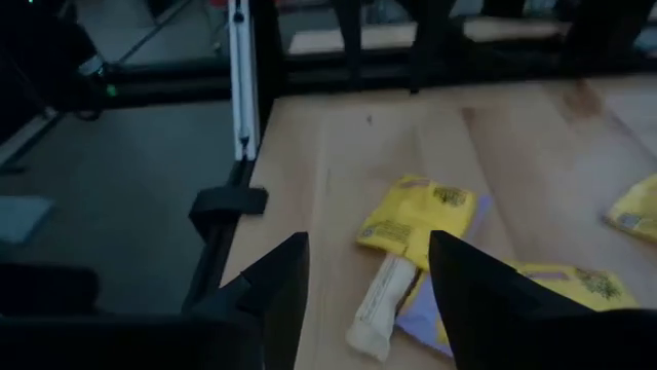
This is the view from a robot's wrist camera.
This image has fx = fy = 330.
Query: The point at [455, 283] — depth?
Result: I'd estimate 8.4 cm.
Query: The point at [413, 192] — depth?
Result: I'd estimate 24.4 cm.
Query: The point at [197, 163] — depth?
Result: I'd estimate 31.4 cm.
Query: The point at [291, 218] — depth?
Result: I'd estimate 25.2 cm.
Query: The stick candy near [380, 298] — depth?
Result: I'd estimate 19.7 cm.
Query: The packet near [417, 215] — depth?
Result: I'd estimate 23.0 cm.
